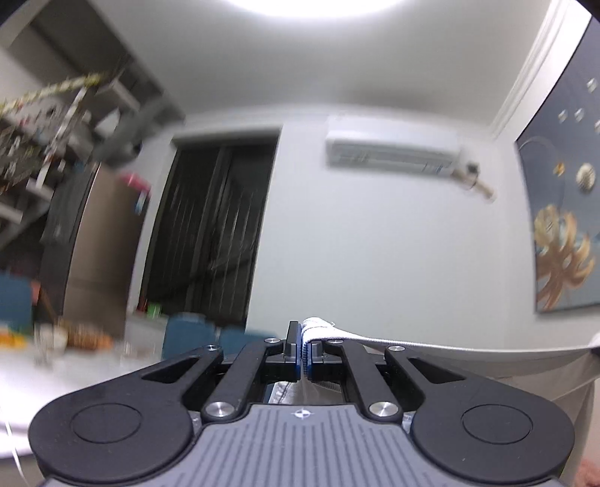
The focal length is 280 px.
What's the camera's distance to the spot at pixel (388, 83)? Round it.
The camera is 1.3 m from the spot at pixel (388, 83).

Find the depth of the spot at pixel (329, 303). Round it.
The spot at pixel (329, 303) sits about 1.5 m away.

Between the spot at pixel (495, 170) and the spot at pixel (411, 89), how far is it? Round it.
Somewhere around 0.7 m.

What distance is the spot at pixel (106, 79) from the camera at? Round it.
1.4 m or so.

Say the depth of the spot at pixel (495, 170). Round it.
Its depth is about 1.4 m.

